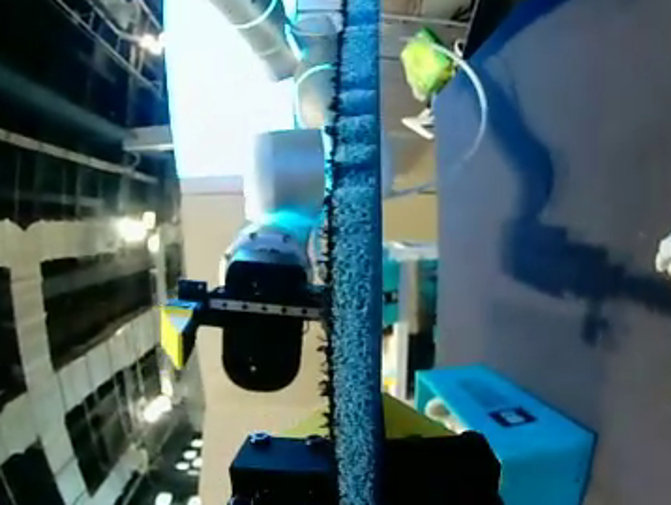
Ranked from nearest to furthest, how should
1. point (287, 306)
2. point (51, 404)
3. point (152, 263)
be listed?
point (287, 306), point (51, 404), point (152, 263)

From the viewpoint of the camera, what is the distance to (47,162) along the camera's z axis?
154.38 inches

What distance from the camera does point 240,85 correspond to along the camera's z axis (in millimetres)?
1787

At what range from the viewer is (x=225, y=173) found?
6.700ft

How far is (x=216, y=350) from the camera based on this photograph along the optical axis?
2.594 m

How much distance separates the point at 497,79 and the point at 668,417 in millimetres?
615

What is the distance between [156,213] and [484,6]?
19.989 ft

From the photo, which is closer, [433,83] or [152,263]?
[433,83]

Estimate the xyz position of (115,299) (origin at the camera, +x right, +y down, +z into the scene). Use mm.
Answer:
(-3340, 714, 5319)

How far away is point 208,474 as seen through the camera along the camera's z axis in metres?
2.275

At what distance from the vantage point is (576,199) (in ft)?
1.441

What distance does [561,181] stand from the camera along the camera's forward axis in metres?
0.473

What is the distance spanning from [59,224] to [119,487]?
407.5cm

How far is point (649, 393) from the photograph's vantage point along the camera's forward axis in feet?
0.965

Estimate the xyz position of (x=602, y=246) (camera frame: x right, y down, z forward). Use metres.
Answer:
(0.312, -0.005, 0.390)

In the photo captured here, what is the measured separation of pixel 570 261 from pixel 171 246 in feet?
21.220

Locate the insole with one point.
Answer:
[357, 254]

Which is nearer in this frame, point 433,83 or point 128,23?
point 433,83
